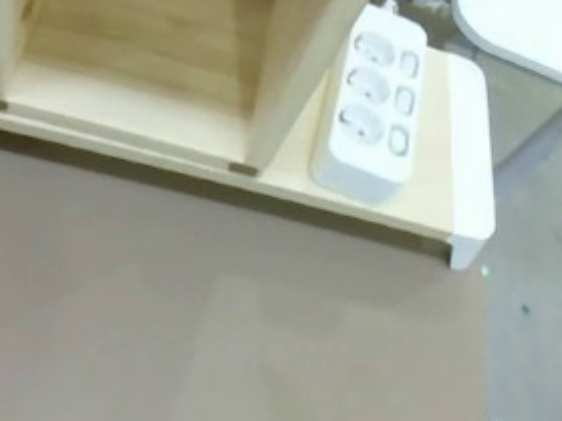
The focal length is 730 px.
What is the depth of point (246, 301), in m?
0.560
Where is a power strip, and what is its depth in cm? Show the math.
Pixel: (387, 101)
Opposite edges: (335, 94), (417, 118)
Apparent span = sqrt((417 - 335)**2 + (118 - 94)**2) = 85 px
Physical span ~ 6.9 cm
Distance from the camera = focal length * physical span / apparent span = 730 * 6.9 / 85 = 59.3 cm
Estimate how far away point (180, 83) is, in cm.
54.0
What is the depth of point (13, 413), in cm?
47.5
